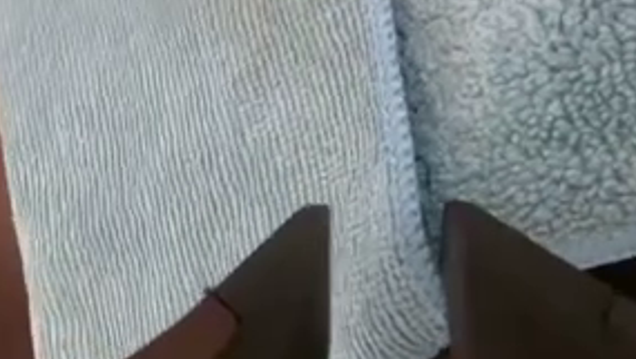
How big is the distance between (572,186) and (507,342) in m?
0.03

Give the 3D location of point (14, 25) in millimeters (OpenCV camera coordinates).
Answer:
(-85, -43, 198)

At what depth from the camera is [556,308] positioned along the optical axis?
0.235 ft

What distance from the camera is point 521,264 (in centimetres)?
8.3

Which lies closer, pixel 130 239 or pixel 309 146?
pixel 309 146

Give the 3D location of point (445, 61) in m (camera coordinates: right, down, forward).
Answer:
(0.021, -0.019, 0.115)

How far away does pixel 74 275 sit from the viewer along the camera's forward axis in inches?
6.98

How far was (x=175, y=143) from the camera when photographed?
6.24 inches

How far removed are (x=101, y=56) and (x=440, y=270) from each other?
0.341 ft

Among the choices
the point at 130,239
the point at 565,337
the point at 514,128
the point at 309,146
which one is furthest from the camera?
the point at 130,239

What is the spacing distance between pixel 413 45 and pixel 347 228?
3.4 cm

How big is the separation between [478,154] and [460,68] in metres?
0.01

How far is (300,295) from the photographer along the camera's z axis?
7.6cm

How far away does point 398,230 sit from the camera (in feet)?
0.39

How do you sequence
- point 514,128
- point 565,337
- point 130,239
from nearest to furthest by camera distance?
point 565,337, point 514,128, point 130,239

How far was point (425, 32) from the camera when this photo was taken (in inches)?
4.62

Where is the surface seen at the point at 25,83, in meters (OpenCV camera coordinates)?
(-0.080, -0.026, 0.194)

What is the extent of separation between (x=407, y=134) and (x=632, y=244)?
0.04m

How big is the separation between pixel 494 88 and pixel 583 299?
0.04 metres

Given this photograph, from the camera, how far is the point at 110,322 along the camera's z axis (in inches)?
6.68

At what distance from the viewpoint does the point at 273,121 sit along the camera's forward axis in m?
0.14

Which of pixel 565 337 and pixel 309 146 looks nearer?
pixel 565 337

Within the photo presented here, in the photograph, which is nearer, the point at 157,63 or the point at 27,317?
the point at 157,63
